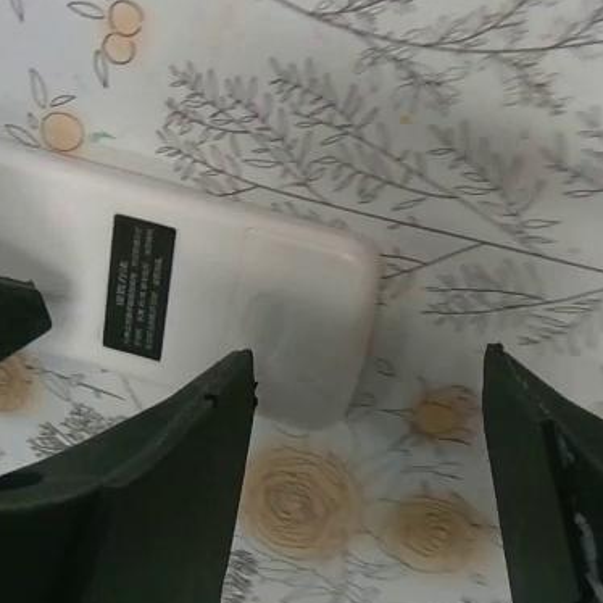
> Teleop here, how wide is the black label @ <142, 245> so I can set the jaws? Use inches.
~0.6 inches
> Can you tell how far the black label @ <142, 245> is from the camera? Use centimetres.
~16.0 centimetres
